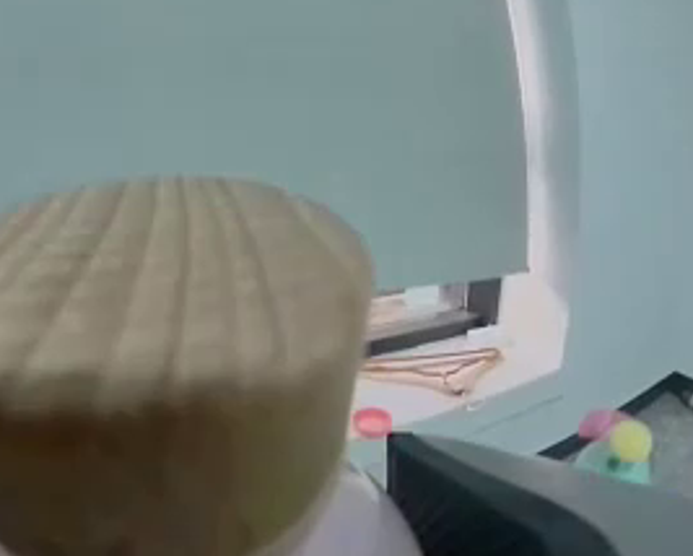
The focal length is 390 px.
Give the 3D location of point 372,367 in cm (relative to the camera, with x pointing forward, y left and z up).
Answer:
(108.6, -7.4, -24.1)

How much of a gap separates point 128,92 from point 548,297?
114.7 cm

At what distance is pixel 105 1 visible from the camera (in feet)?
1.834

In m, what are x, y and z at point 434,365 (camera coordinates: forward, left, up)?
(1.099, -0.242, -0.233)

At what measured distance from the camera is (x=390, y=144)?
880 mm

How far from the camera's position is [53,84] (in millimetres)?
560

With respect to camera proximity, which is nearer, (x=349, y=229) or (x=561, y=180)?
(x=349, y=229)

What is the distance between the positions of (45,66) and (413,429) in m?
1.098

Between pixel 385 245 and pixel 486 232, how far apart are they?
293mm

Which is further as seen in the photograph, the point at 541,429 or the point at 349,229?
the point at 541,429

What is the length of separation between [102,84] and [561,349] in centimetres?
128.0

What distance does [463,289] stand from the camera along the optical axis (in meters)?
1.376

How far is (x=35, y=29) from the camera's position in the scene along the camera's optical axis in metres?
0.512

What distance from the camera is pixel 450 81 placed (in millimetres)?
911

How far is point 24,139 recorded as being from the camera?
56.3cm

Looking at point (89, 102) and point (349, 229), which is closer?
point (89, 102)

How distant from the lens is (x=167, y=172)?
27.63 inches
